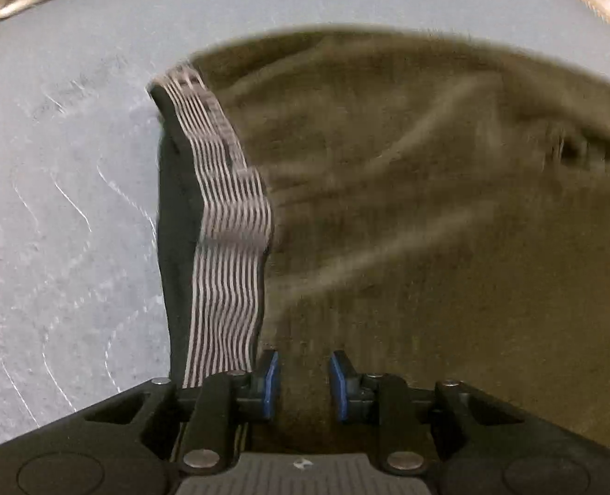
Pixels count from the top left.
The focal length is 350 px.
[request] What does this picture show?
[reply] A black gripper is positioned over an olive-brown garment with a striped band, which is lying on a grey surface with pale wavy lines.
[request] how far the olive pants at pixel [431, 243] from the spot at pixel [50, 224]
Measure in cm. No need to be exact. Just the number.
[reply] 24
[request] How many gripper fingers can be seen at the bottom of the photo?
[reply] Two
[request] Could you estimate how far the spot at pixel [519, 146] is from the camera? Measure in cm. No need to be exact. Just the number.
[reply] 22
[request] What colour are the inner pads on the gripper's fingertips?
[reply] Blue
